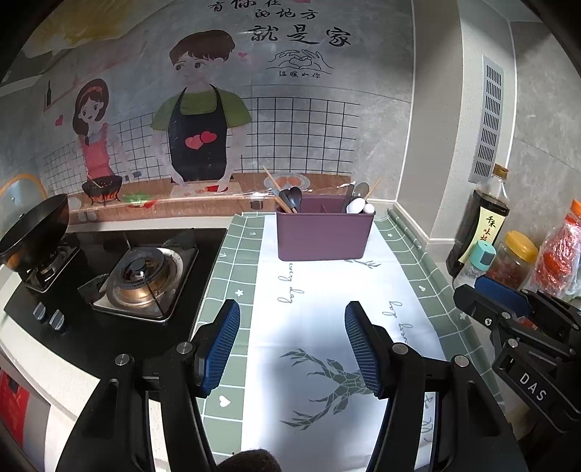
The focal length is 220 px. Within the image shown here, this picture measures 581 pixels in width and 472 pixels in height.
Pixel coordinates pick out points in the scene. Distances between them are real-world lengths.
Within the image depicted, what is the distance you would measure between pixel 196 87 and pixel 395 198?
611 millimetres

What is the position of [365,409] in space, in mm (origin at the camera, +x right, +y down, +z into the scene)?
(92, 202, 210)

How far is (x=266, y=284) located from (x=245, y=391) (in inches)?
7.80

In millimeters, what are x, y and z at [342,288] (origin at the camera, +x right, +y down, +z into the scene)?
(91, 76, 387)

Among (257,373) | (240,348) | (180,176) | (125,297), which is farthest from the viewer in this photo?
(180,176)

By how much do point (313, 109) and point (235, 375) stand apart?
54.4 centimetres

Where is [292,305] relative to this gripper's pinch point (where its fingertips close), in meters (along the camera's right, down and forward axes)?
(0.002, 0.062, 0.224)

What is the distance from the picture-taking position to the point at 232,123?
0.47 meters

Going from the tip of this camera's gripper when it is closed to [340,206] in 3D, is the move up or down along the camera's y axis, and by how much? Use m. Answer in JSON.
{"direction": "up", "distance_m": 0.118}

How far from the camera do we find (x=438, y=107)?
0.33m

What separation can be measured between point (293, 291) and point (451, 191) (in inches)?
14.94

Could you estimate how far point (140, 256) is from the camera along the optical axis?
0.38m

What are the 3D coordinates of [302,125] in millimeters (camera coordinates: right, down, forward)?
(26, -285, 476)

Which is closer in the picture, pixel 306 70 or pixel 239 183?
pixel 306 70

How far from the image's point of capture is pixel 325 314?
1.115 feet

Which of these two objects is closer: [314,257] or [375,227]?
[314,257]

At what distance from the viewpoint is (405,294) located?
37.3cm

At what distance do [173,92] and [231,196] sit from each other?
329 millimetres

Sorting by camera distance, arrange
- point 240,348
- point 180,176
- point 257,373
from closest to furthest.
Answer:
point 257,373, point 240,348, point 180,176

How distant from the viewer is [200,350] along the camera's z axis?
7.4cm

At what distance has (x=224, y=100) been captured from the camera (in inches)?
16.92

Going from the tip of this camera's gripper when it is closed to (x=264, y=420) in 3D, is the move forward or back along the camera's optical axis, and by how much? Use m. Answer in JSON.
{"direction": "forward", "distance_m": 0.070}

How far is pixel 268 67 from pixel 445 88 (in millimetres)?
391

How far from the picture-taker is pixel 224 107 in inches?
17.29

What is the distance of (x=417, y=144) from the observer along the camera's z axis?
17.66 inches

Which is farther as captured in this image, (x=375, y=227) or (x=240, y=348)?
(x=375, y=227)

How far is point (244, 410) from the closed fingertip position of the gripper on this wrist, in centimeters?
18.9
